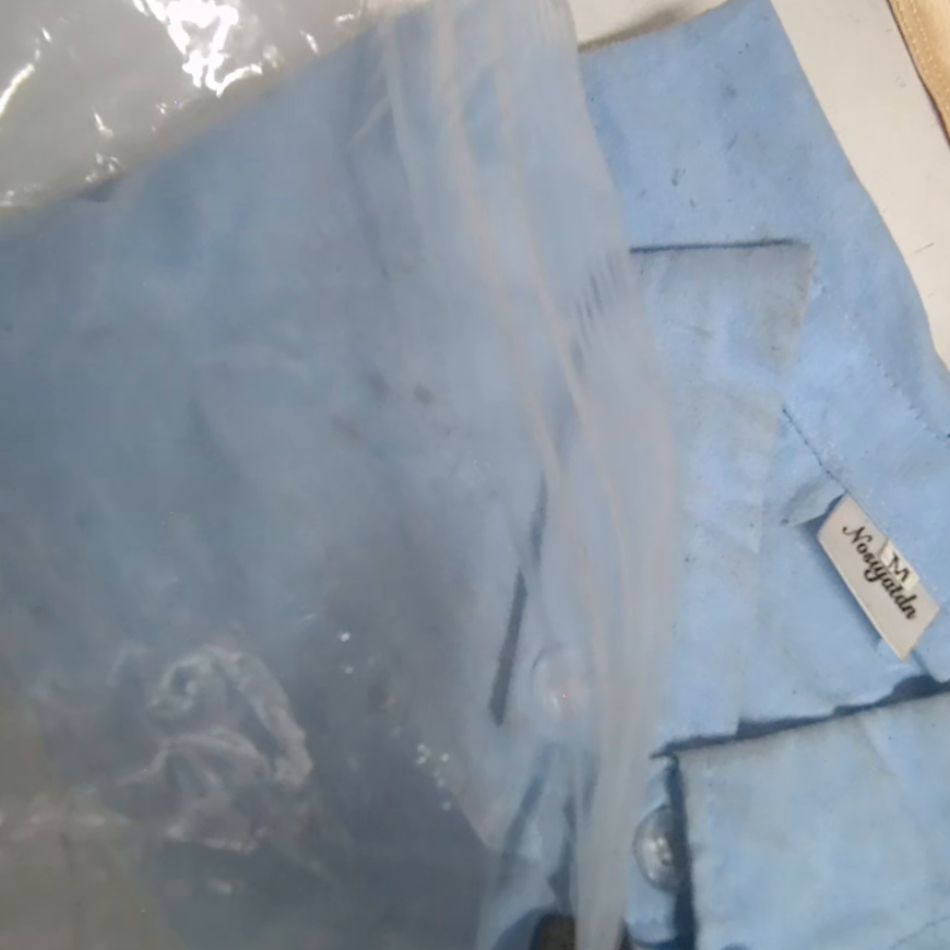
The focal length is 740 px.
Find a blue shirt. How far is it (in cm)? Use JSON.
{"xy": [173, 408], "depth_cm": 11.2}
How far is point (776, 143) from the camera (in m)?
0.177
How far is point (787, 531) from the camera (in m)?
0.159
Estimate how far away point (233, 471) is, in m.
0.113
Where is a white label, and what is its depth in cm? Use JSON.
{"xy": [878, 577], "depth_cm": 16.2}
